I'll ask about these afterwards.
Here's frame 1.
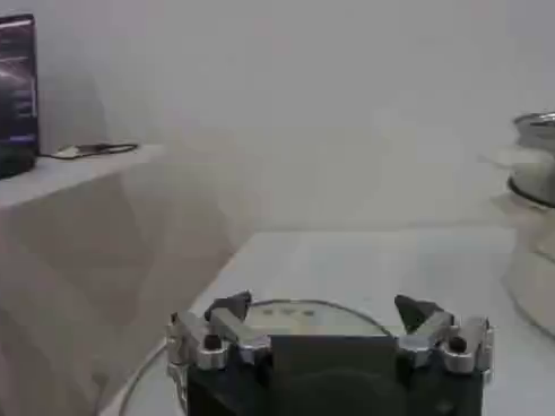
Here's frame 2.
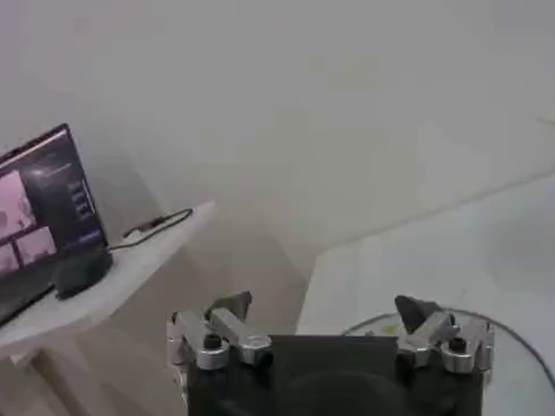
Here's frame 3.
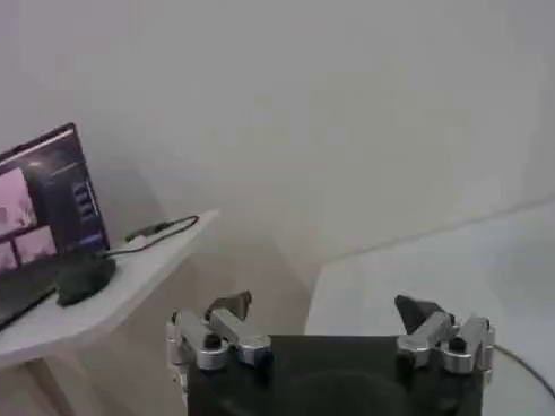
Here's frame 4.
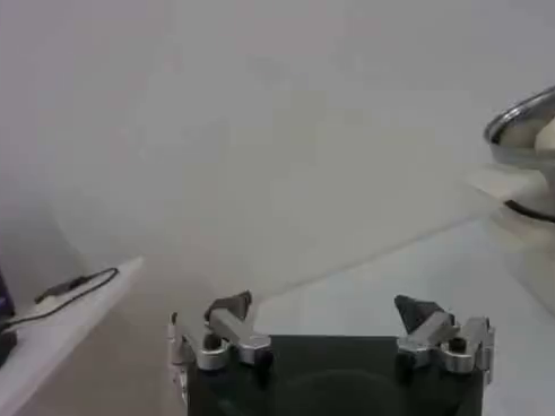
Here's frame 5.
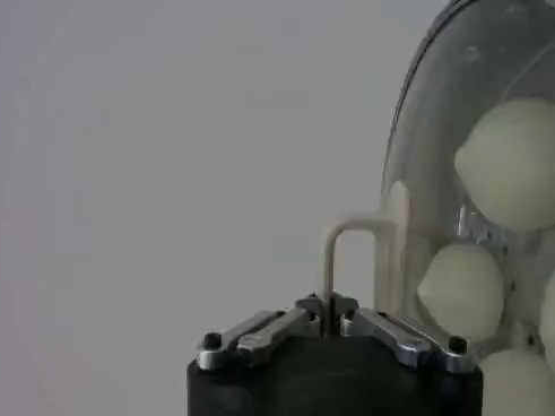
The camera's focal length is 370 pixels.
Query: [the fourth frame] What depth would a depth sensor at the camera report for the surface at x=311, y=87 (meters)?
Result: That's 0.656 m.
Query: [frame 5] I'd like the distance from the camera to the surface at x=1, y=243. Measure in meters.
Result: Depth: 0.503 m.
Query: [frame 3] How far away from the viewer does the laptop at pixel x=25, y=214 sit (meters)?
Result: Roughly 0.806 m from the viewpoint.
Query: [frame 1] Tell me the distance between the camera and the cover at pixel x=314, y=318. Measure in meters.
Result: Roughly 0.477 m.
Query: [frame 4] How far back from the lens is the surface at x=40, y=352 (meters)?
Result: I'd say 0.459 m.
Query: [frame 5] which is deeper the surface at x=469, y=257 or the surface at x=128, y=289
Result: The surface at x=128, y=289, by depth.
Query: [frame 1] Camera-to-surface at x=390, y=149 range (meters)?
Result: Around 0.705 m.
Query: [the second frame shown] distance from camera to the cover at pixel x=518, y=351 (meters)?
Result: It's 0.358 m away.
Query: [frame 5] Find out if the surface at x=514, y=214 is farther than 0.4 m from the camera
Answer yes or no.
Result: no
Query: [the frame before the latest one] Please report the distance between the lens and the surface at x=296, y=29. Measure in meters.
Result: It's roughly 0.628 m from the lens.
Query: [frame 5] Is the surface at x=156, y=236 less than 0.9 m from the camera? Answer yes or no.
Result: yes
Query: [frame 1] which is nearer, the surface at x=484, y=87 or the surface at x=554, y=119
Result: The surface at x=554, y=119 sits closer.
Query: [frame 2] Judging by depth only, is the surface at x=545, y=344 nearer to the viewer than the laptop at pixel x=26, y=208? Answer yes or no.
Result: yes
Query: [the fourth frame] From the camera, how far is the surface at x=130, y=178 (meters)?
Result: It's roughly 0.758 m from the lens.
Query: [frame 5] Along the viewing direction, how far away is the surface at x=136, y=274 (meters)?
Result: About 0.504 m.
